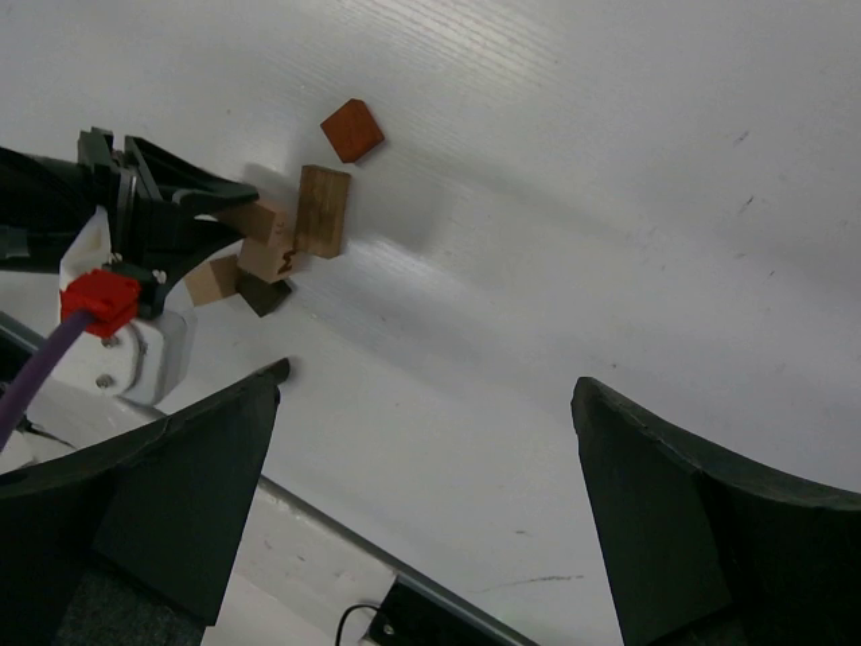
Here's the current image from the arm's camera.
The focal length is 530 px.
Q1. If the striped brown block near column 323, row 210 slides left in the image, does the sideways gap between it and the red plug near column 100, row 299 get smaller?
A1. yes

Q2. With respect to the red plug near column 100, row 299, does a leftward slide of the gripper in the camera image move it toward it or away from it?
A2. toward it

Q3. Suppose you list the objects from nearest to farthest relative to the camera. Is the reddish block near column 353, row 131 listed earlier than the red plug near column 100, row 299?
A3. no

